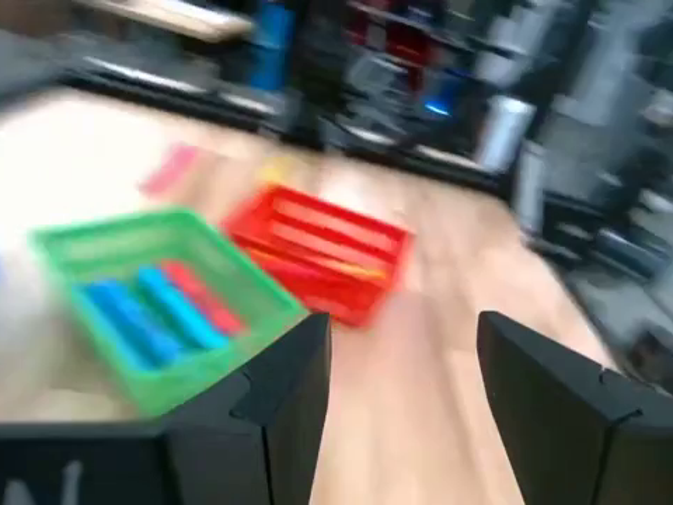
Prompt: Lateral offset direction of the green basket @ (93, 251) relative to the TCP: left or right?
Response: left

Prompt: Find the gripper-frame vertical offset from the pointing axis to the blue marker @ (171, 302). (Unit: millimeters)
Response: down by 87

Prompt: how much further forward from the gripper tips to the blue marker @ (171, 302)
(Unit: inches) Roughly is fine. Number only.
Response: 8

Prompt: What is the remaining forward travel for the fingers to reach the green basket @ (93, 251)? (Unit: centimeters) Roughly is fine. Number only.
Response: 21

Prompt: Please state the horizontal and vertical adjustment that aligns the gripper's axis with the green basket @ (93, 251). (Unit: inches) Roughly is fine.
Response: left by 8, down by 2

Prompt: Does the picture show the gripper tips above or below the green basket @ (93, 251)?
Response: below

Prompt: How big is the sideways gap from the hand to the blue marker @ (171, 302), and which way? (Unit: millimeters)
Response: left by 151

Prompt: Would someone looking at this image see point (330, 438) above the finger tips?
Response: no

